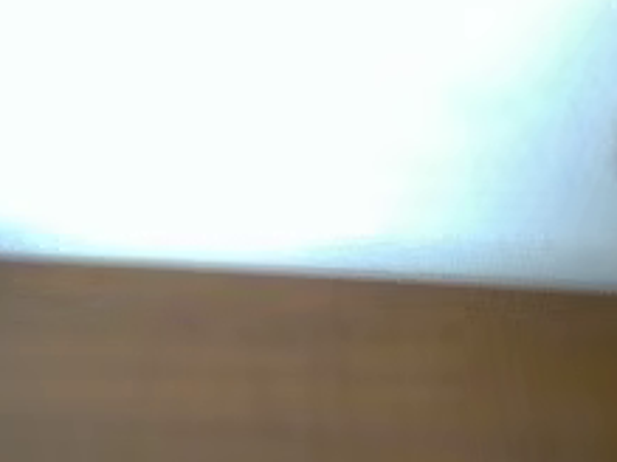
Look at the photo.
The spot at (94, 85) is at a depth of 62.3 cm.
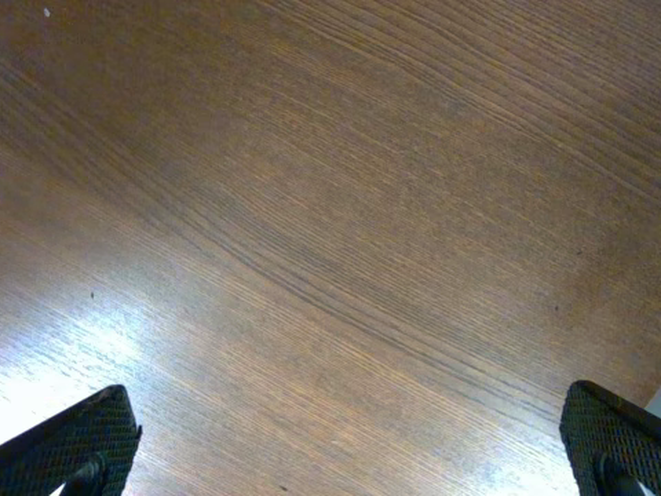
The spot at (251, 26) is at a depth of 29.5 cm.
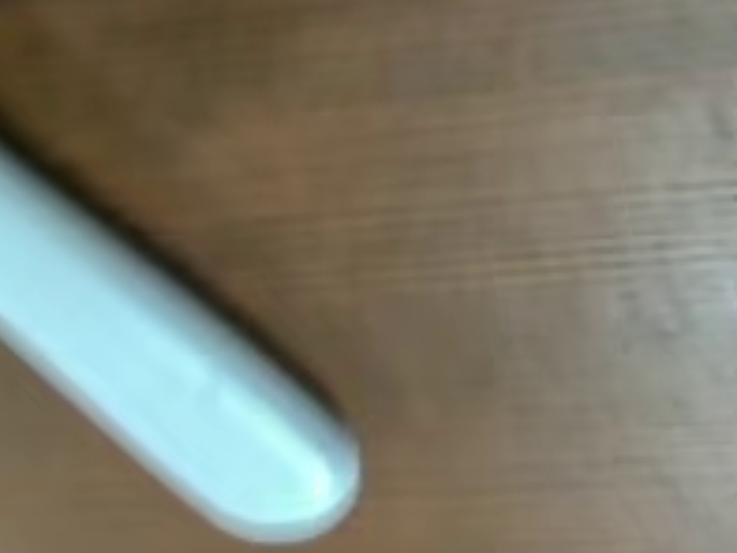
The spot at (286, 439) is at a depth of 15.5 cm.
